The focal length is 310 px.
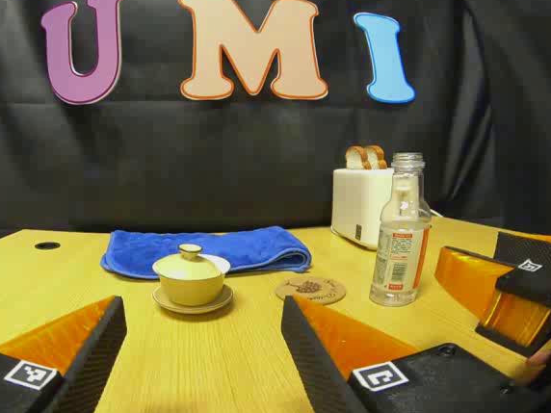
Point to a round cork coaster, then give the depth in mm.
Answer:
(310, 290), 394 mm

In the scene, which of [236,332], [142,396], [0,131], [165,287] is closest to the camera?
[142,396]

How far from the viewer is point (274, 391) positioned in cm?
19.8

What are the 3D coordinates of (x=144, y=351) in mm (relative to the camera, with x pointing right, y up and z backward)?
(-107, -153, -231)

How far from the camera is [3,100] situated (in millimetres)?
493

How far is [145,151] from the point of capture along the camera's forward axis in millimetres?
619

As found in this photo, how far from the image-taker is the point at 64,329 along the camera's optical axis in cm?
9.2

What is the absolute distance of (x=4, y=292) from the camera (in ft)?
0.87

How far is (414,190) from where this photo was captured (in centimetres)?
32.5

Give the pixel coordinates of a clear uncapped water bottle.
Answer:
[400, 232]

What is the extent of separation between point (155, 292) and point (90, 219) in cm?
41.2

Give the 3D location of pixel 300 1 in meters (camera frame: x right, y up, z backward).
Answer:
(0.098, 0.582, -0.626)

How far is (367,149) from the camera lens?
1.979 feet

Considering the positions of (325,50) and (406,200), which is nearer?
(406,200)

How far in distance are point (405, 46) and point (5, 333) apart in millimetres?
1059

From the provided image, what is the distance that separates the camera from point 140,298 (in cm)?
34.3

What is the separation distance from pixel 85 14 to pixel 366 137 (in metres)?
0.78

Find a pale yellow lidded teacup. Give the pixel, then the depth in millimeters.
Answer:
[191, 278], 302 millimeters

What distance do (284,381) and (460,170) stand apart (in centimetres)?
81.5

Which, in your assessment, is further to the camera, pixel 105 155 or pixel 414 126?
pixel 414 126
